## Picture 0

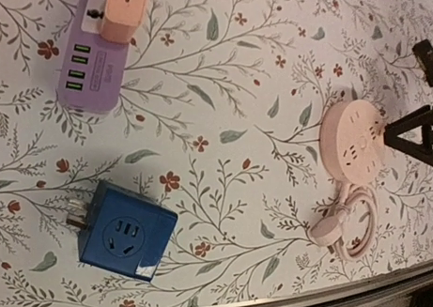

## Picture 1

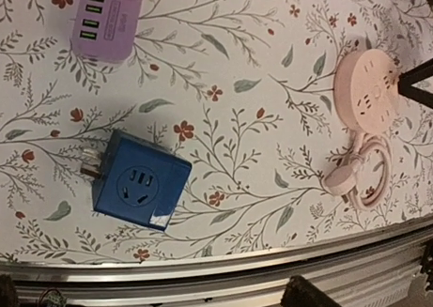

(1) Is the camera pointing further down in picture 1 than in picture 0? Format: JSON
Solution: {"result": "yes"}
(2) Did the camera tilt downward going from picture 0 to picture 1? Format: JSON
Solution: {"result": "yes"}
